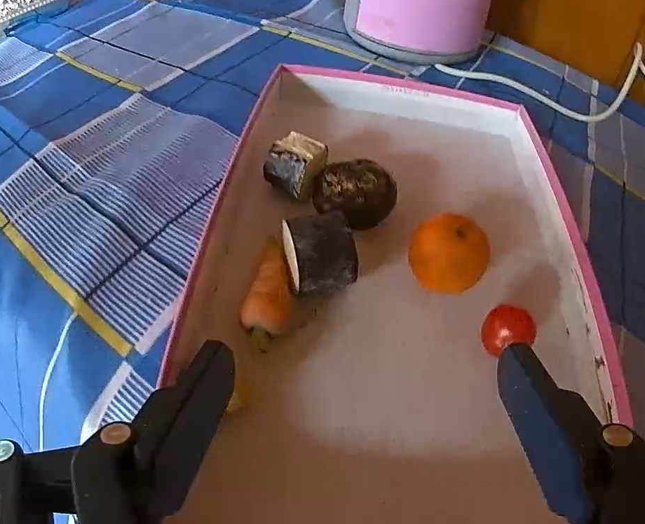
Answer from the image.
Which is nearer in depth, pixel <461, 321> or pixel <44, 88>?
pixel <461, 321>
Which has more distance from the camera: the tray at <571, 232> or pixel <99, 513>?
the tray at <571, 232>
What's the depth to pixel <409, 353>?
18.7 centimeters
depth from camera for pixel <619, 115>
36.9 centimeters
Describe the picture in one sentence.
A dark two-fingered gripper reaches over a pink-rimmed tray holding a carrot, an orange, a small red tomato and some dark-skinned pieces of produce, on a blue checked cloth.
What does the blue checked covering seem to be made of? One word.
Fabric
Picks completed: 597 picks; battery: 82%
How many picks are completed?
597 picks have been completed.
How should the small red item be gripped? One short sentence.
Grip it gently so its soft skin doesn't get crushed.
